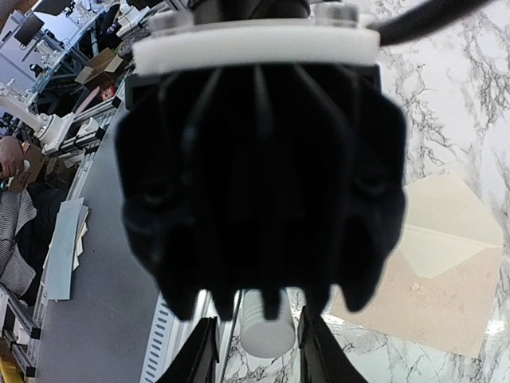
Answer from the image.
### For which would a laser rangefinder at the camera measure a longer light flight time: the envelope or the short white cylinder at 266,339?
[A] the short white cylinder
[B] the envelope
B

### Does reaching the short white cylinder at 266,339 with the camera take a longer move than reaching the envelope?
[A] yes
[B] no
B

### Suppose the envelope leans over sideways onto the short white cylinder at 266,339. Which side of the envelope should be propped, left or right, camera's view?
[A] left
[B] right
A

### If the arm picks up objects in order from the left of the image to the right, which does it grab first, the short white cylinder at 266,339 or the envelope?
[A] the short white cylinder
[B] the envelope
A

